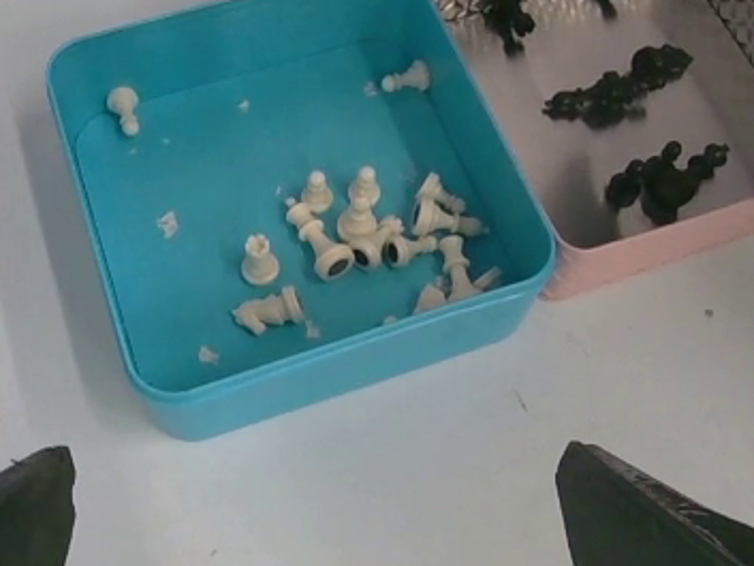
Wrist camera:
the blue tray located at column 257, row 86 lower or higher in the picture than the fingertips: higher
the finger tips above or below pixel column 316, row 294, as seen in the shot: below
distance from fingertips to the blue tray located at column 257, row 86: 328mm
